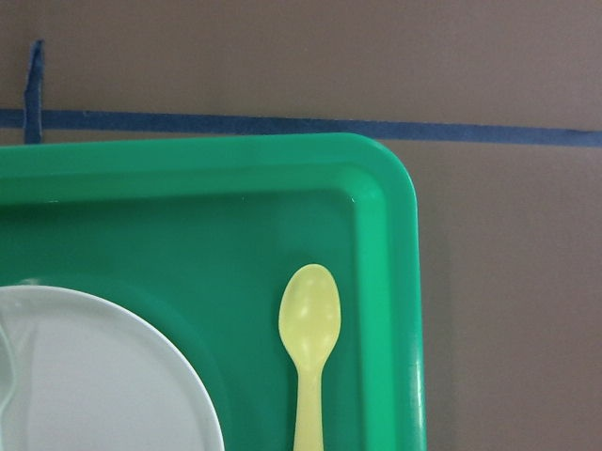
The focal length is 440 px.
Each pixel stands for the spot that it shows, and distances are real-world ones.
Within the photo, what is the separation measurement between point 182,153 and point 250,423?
0.475 feet

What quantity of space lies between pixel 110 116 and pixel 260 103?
0.257 ft

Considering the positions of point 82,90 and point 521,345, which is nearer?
point 82,90

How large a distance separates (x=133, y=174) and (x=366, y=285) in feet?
0.426

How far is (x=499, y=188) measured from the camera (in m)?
0.250

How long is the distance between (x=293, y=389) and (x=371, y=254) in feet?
0.275

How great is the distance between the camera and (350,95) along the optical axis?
9.44 inches

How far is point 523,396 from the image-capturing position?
0.835ft

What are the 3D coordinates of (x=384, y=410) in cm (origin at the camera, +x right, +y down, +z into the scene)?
(4.3, 9.5, 22.7)

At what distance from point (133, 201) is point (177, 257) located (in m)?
0.037

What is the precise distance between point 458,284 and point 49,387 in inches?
8.78

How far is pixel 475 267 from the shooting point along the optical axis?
0.251 m

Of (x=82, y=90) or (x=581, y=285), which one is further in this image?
(x=581, y=285)

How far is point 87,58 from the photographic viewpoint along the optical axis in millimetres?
226

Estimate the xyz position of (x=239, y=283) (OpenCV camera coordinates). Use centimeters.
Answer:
(-3.3, 3.0, 23.1)

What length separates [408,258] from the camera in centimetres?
21.6

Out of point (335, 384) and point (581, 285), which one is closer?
point (335, 384)

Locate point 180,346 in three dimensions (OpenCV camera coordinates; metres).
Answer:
(-0.063, 0.062, 0.228)

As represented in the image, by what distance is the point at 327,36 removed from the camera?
0.237 metres

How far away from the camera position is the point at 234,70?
0.233 meters

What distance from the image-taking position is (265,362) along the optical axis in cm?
23.3
